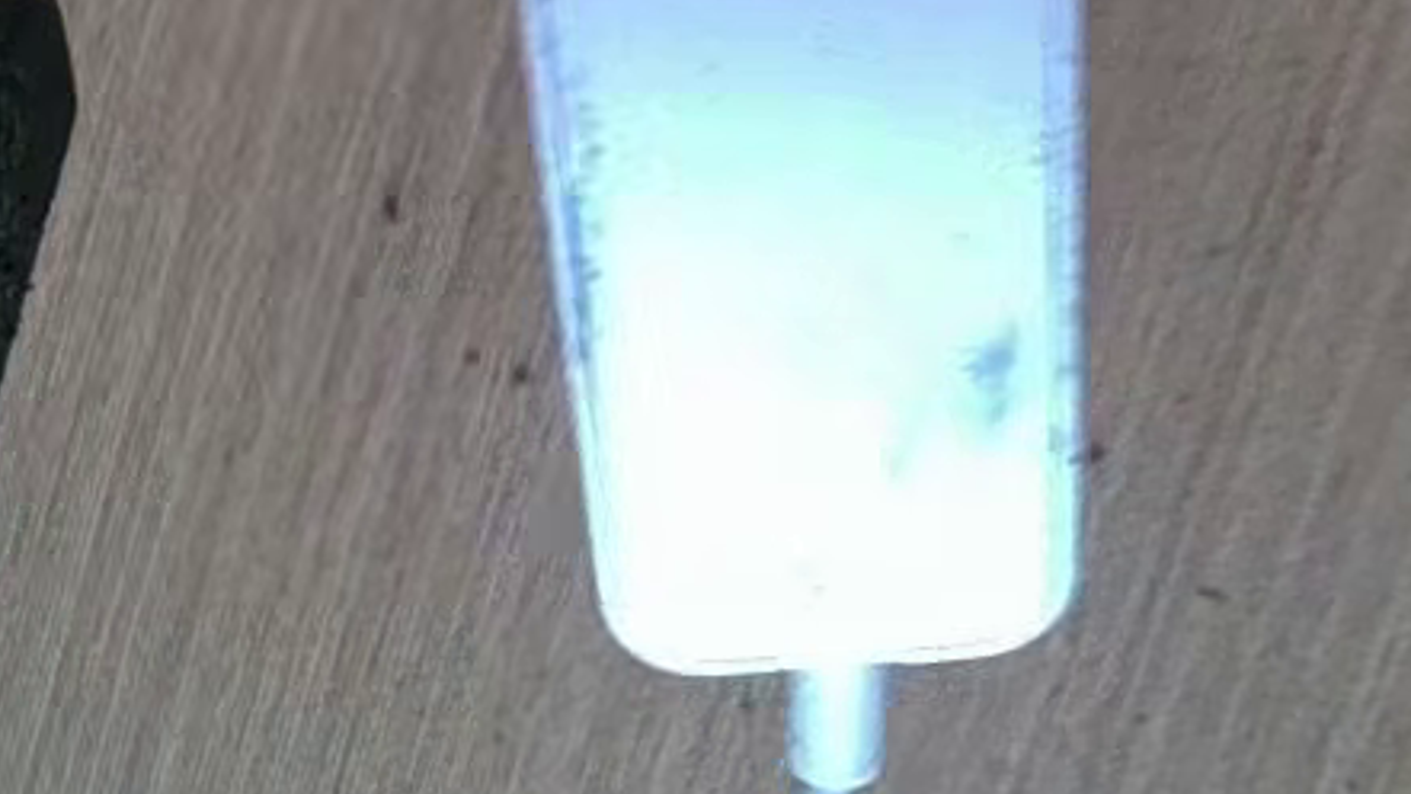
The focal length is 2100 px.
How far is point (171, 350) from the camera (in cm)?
16.8
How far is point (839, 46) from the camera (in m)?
0.094
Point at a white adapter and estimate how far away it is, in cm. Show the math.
Pixel: (811, 216)
Opposite edges: (543, 204), (1083, 175)
Span in pixels = √((1083 − 543)² + (204 − 175)²) = 541 px
True span ≈ 2.5 cm
Depth = focal length × true span ÷ span in pixels = 2100 × 2.5 ÷ 541 = 9.7 cm
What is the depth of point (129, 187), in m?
0.166
